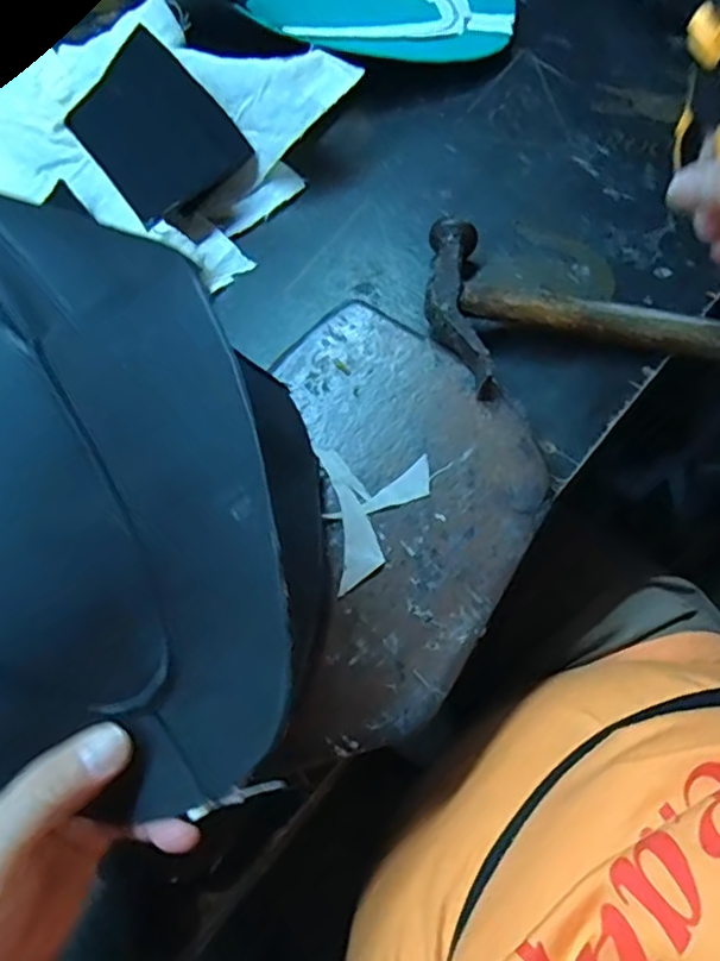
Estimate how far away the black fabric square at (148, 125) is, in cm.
42.7
